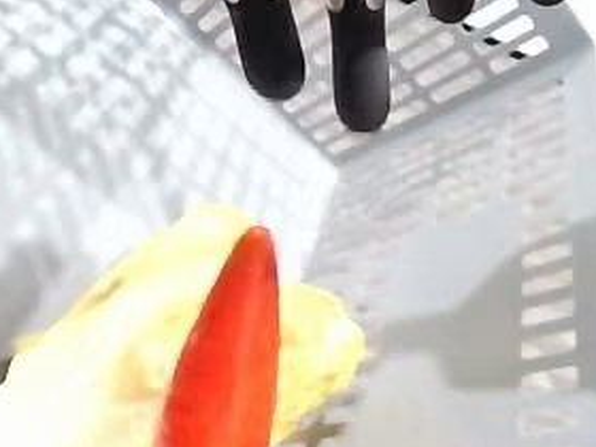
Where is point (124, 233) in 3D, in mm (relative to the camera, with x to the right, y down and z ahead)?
(-85, 4, 352)

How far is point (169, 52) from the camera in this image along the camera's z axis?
1.323ft

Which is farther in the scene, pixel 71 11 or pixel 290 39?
pixel 71 11

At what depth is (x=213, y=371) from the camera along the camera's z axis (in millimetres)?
194

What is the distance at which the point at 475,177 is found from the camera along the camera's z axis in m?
0.35

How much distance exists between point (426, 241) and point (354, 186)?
0.326 feet

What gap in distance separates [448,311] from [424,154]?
0.418 ft

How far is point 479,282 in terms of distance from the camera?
307 millimetres

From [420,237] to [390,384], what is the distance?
0.287ft

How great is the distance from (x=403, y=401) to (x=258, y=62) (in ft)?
0.59

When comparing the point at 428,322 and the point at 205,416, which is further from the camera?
the point at 428,322

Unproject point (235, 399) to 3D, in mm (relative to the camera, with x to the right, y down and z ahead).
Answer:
(-16, 49, 192)

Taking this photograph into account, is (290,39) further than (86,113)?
No

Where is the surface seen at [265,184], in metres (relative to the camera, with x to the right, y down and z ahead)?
(-0.019, -0.025, 0.418)

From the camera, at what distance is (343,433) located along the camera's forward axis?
0.30 meters

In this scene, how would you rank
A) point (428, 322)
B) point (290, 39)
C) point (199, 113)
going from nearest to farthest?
point (290, 39) → point (428, 322) → point (199, 113)

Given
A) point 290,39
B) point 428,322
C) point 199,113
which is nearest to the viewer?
point 290,39

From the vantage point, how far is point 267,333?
211mm

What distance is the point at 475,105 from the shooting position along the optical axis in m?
0.40

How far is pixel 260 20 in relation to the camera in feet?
0.54

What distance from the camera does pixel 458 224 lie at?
0.34 metres

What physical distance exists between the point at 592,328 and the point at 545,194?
0.09 m

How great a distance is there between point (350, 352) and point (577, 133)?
0.17 m
